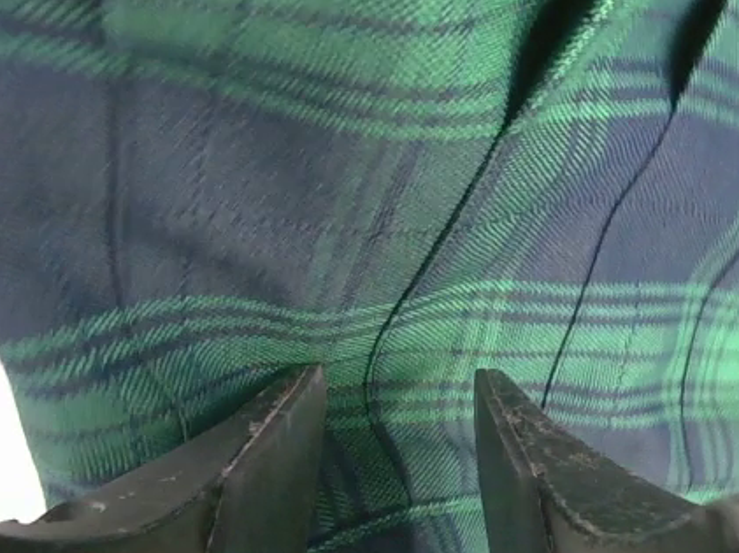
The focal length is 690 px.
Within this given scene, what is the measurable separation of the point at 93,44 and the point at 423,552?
114 millimetres

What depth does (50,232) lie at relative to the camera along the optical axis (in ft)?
0.352

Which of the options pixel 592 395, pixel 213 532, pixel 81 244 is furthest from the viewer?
pixel 592 395

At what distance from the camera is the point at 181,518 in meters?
0.070

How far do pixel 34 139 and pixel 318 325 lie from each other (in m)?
0.056

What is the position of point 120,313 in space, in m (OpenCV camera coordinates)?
(-0.040, 0.006, 0.112)

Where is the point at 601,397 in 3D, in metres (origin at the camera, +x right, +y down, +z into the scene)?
(0.061, 0.032, 0.175)

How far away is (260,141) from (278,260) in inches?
0.81

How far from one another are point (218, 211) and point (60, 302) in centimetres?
2.8

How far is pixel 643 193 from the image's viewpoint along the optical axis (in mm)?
158

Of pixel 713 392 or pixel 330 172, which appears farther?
pixel 713 392

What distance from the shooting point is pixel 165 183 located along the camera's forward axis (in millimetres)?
111

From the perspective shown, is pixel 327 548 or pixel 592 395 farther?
pixel 592 395

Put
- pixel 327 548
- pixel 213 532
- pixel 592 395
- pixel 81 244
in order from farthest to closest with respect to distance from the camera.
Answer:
1. pixel 592 395
2. pixel 327 548
3. pixel 81 244
4. pixel 213 532

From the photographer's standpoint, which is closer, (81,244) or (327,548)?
(81,244)

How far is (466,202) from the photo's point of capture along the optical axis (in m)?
0.134

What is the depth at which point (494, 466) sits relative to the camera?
0.103m

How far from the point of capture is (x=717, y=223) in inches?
6.83

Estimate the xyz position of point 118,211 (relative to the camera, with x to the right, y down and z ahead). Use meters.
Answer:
(-0.039, -0.010, 0.109)

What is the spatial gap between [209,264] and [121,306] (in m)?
0.015

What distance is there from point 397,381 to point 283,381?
0.083 ft

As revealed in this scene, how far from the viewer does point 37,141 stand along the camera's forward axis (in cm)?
10.4

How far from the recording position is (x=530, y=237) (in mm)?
146
